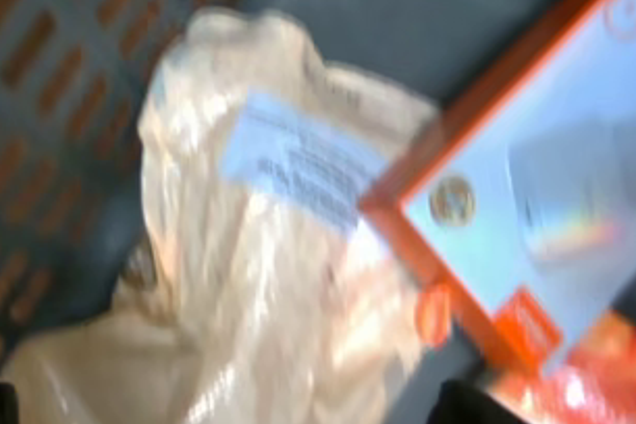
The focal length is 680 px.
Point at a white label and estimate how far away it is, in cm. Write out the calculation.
Pixel: (308, 165)
Edge pixels: (232, 130), (362, 192)
Size in the image = √((362 − 232)² + (192 − 130)²) = 144 px
Real size ≈ 5.1 cm
Depth = focal length × real size / size in the image = 680 × 5.1 / 144 = 24.1 cm
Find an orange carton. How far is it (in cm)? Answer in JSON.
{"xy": [535, 198], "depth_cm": 21.8}
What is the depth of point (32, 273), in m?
0.267
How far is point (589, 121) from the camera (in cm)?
22.6
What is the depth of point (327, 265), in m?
0.234
